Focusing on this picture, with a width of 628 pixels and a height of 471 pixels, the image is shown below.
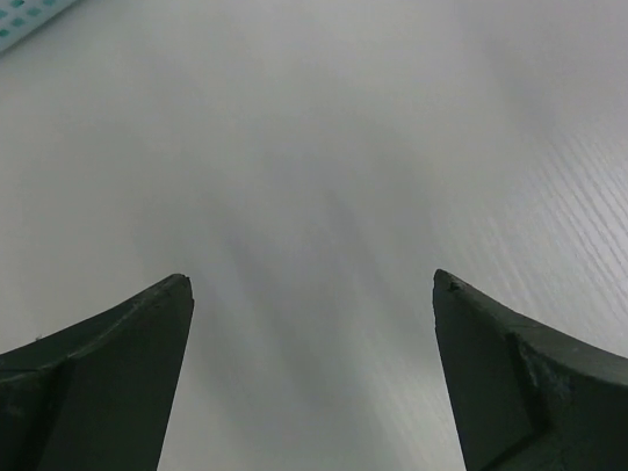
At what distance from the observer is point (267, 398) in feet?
0.72

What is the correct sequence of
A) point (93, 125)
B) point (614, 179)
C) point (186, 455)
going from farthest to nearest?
point (93, 125)
point (186, 455)
point (614, 179)

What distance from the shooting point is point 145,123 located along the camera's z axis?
0.795 feet

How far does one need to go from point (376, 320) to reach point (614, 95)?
150 millimetres

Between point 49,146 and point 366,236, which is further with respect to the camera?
point 49,146

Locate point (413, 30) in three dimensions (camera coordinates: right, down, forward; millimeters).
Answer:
(50, -102, 223)

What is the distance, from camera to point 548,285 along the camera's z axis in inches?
8.04

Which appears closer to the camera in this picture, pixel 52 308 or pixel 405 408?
pixel 405 408

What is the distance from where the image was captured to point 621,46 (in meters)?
0.21

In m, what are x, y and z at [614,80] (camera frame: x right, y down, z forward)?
(0.138, -0.071, 0.206)

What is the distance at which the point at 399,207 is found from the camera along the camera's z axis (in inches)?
8.56

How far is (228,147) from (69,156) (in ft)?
0.31

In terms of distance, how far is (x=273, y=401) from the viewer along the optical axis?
0.22 metres

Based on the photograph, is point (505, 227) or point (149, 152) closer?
point (505, 227)

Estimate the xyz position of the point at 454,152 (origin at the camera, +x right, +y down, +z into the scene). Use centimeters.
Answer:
(6.7, -4.0, 21.5)

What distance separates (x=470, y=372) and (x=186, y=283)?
88 mm

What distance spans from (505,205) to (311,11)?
138mm

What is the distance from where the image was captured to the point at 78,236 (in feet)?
0.80

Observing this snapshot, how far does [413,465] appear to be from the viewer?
0.21m

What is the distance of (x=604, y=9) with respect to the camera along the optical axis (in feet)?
0.69

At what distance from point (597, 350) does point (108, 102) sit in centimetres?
25.1

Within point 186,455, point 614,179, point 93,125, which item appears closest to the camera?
point 614,179

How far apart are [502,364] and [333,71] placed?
175 millimetres
